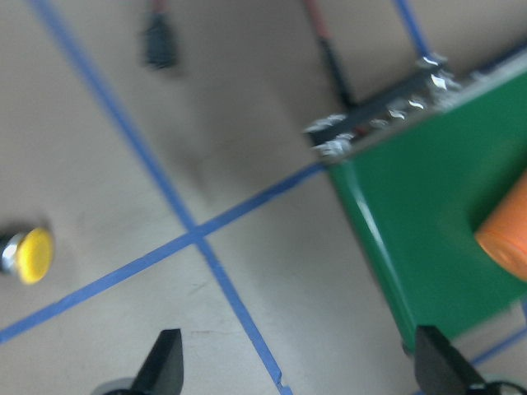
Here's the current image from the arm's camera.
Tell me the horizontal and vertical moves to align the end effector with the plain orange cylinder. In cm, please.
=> right by 14.7 cm, up by 2.2 cm
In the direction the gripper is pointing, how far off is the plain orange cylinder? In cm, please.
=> 10.1 cm
